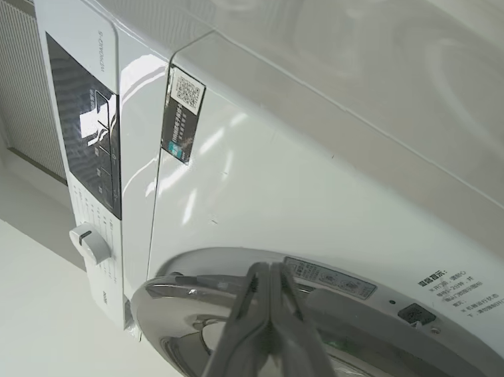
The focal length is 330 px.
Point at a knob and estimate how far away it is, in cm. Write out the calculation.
Location: (90, 244)
Endpoints: (77, 226), (102, 260)
Apparent size = sqrt((102 - 77)^2 + (260 - 226)^2) = 42 px
Physical size ≈ 5.3 cm
Depth = focal length * physical size / apparent size = 330 * 5.3 / 42 = 41.6 cm
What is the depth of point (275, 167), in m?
0.211
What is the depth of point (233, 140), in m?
0.213
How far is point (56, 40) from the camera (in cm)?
24.5
